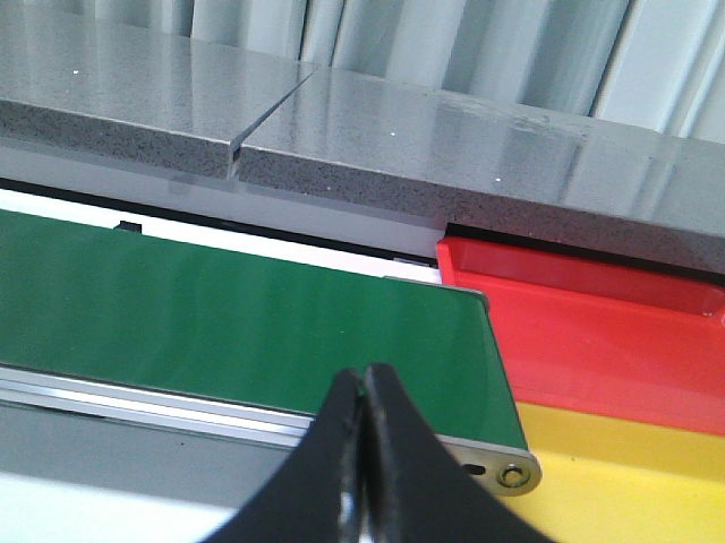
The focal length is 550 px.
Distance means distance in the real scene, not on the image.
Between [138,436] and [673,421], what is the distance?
316mm

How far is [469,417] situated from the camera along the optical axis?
0.28 metres

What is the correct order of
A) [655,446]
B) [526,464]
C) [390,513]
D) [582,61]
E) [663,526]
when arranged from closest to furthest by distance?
[390,513]
[526,464]
[663,526]
[655,446]
[582,61]

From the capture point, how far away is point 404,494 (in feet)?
0.23

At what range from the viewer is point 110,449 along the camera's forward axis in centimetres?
27.1

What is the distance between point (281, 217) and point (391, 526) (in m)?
0.52

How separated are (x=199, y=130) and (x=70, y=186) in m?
0.15

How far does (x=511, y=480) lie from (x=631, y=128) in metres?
0.92

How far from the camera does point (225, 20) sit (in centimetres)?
103.0

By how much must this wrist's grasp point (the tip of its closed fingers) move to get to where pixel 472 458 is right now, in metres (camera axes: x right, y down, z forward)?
(0.049, 0.060, 0.141)

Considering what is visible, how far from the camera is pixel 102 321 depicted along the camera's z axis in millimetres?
294

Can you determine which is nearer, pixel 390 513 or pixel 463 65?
pixel 390 513

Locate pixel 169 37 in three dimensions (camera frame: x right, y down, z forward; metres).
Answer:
(-0.346, -0.392, 0.987)

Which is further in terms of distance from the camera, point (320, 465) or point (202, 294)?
point (202, 294)

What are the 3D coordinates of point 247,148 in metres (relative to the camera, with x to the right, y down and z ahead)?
(-0.112, -0.105, 0.524)

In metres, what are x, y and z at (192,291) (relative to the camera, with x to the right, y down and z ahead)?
(-0.104, 0.019, 0.333)

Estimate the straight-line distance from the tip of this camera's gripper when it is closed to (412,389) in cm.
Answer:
17.5

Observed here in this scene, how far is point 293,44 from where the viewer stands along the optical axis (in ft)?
3.37

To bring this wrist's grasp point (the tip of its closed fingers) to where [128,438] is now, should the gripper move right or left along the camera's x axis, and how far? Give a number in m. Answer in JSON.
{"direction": "left", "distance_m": 0.114}

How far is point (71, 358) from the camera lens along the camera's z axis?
265 mm

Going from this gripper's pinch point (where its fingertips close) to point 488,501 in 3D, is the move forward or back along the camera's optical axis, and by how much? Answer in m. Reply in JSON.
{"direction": "back", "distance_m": 0.049}

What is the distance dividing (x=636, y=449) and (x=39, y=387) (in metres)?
0.34

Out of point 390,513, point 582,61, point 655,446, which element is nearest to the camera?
point 390,513

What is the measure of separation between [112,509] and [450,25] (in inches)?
37.55

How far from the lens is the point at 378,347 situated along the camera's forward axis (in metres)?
0.31

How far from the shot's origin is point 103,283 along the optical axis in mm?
325
